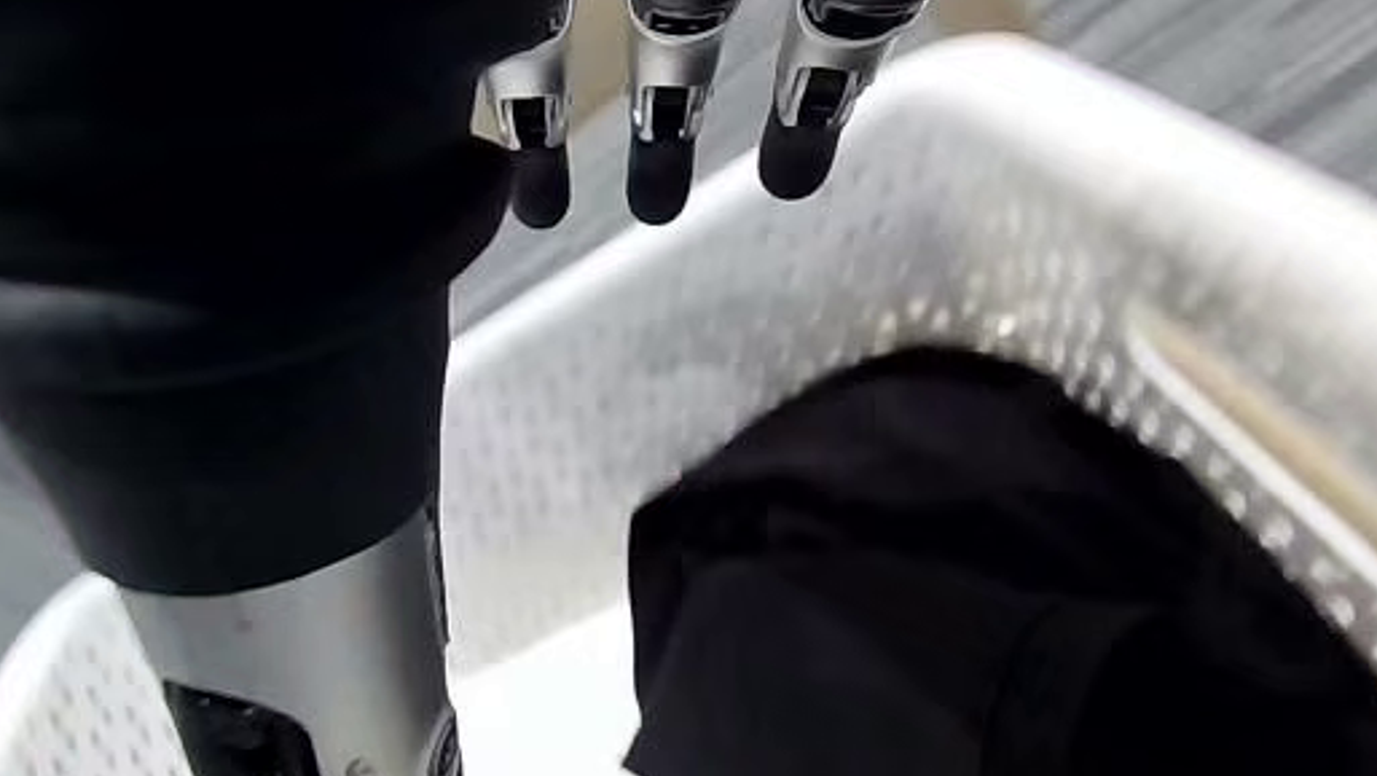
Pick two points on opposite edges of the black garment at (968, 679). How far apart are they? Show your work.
Real span ≈ 15.5 cm
Edge pixels: (637, 679), (1375, 679)
Apparent span = 1375 - 637 = 738 px
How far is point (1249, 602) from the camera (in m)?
0.145
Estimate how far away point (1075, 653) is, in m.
0.155
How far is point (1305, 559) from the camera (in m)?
0.133
